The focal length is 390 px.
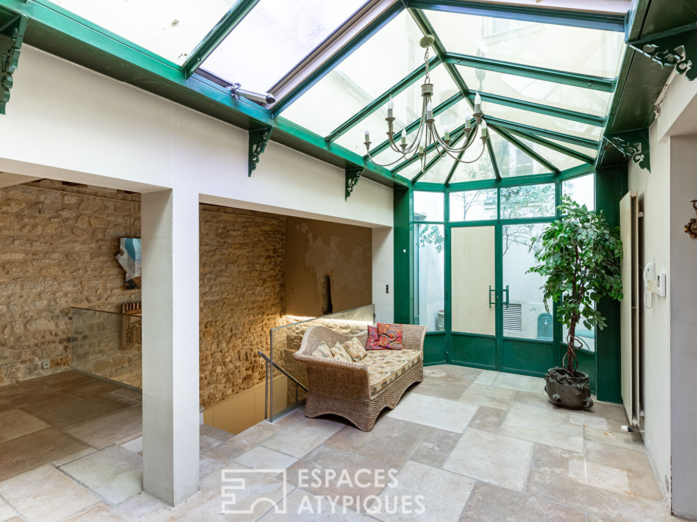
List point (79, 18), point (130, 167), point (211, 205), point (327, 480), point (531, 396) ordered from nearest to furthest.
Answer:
1. point (79, 18)
2. point (130, 167)
3. point (327, 480)
4. point (531, 396)
5. point (211, 205)

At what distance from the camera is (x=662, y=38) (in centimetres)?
181

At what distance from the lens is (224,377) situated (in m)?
6.17

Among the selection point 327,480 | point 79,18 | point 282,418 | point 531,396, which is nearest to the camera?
point 79,18

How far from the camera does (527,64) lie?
2.97m

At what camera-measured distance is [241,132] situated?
2979mm

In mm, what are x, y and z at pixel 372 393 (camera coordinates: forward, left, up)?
(3661, -214, -1233)

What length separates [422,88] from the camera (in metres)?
2.26

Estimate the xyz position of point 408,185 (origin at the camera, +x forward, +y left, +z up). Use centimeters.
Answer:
(565, -83, 108)

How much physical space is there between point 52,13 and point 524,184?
523cm

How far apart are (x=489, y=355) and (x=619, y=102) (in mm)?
3817

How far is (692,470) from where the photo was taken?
8.26 ft

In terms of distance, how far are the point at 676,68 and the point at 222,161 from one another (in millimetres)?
2564

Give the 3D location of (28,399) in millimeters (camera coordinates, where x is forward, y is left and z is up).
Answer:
(3935, 3387, -1471)

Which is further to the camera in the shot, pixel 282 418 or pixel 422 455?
pixel 282 418

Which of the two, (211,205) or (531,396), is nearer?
(531,396)

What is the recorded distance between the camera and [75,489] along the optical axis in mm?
2560

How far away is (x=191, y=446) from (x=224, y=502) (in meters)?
0.41

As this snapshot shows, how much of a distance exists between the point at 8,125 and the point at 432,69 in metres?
3.00

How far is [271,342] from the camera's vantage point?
12.5 feet

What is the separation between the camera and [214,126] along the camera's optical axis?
2.75m

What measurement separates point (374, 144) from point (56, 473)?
4018mm

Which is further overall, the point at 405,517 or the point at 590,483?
the point at 590,483
